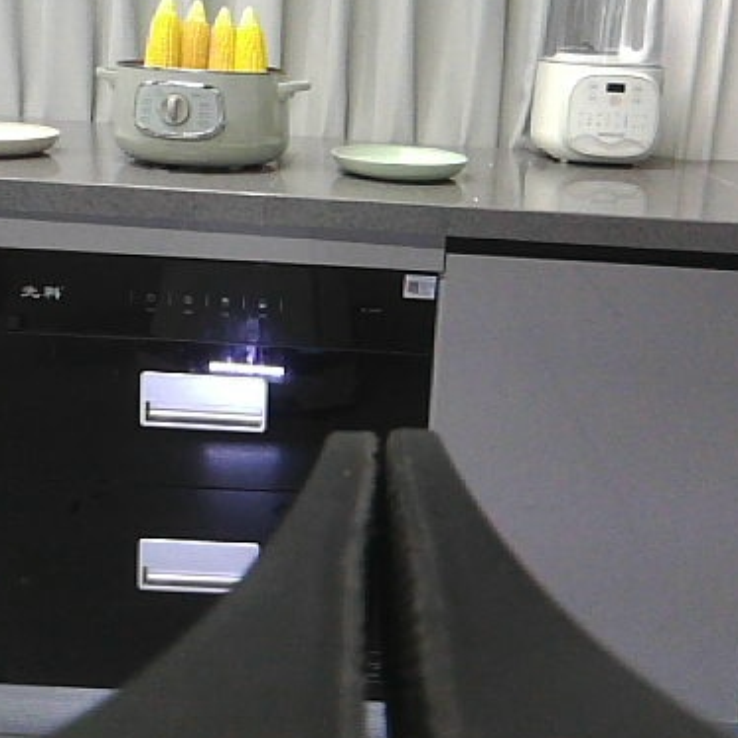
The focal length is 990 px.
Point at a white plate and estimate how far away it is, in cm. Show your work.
Location: (423, 160)
Opposite edges: (338, 162), (466, 162)
Apparent size = 466 − 338 = 128 px
Actual size ≈ 17.7 cm
Distance from the camera = focal length × actual size ÷ apparent size = 990 × 17.7 ÷ 128 = 136.9 cm
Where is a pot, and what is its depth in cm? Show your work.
Location: (178, 117)
Opposite edges: (113, 111), (286, 121)
Apparent size = √((286 − 113)² + (121 − 111)²) = 173 px
Actual size ≈ 23.3 cm
Distance from the camera = focal length × actual size ÷ apparent size = 990 × 23.3 ÷ 173 = 133.3 cm
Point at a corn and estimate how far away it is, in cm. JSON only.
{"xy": [221, 32], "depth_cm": 145.4}
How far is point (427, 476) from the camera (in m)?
0.104
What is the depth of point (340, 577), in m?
0.084
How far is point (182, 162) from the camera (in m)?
1.315
